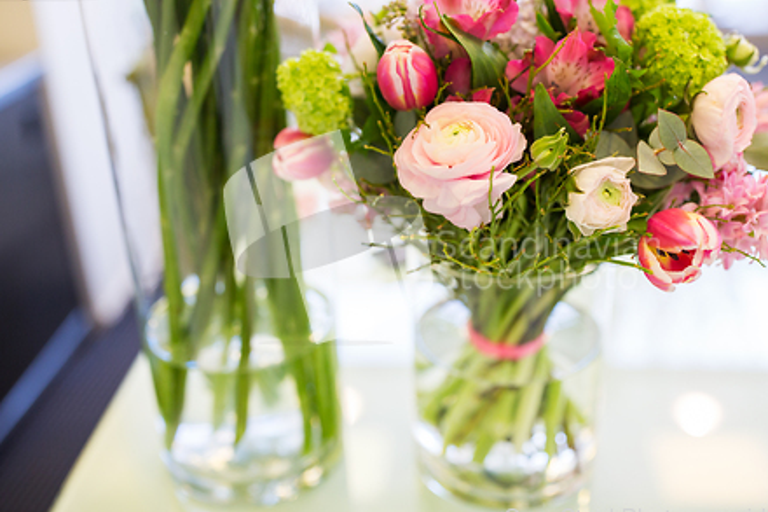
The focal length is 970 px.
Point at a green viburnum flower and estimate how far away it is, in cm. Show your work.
Location: (679, 49)
Opposite edges: (639, 20), (718, 76)
Apparent size = √((718 − 639)² + (76 − 20)²) = 97 px
Physical size ≈ 6.1 cm
Depth = focal length × physical size / apparent size = 970 × 6.1 / 97 = 61.0 cm
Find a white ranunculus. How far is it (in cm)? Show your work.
Location: (725, 117)
Opposite edges: (720, 168), (730, 74)
Apparent size = √((730 − 720)² + (168 − 74)²) = 95 px
Physical size ≈ 5.7 cm
Depth = focal length × physical size / apparent size = 970 × 5.7 / 95 = 58.2 cm
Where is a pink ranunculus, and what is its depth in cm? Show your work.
Location: (459, 161)
Opposite edges: (423, 203), (505, 114)
Apparent size = √((505 − 423)² + (203 − 114)²) = 121 px
Physical size ≈ 7.1 cm
Depth = focal length × physical size / apparent size = 970 × 7.1 / 121 = 56.9 cm
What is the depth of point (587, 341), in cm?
78.3
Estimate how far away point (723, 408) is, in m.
0.90
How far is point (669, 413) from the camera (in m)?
0.90
